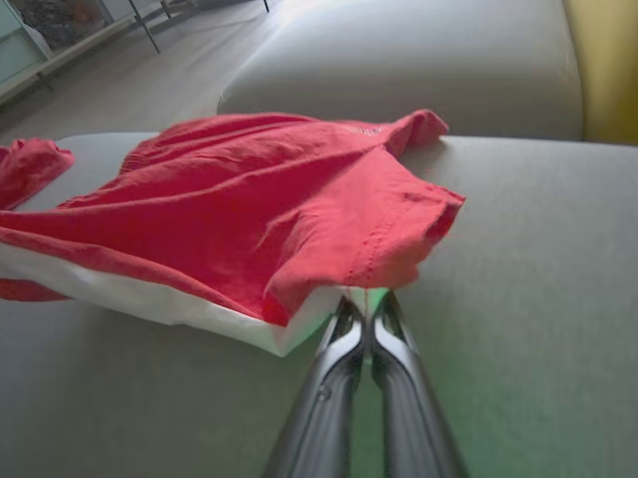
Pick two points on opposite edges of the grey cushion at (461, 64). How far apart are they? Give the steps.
Actual size: about 50.9 cm
Edge pixels: (253, 56), (577, 70)
Size in pixels = sqrt((577 - 253)^2 + (70 - 56)^2) = 324 px
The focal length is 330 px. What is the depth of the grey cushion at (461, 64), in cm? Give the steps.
Depth = focal length * actual size / size in pixels = 330 * 50.9 / 324 = 51.8 cm
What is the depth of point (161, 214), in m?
0.200
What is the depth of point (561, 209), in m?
0.216
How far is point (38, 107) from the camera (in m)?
1.710
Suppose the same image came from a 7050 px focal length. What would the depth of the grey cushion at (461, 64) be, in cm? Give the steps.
Depth = focal length * actual size / size in pixels = 7050 * 50.9 / 324 = 1107.5 cm
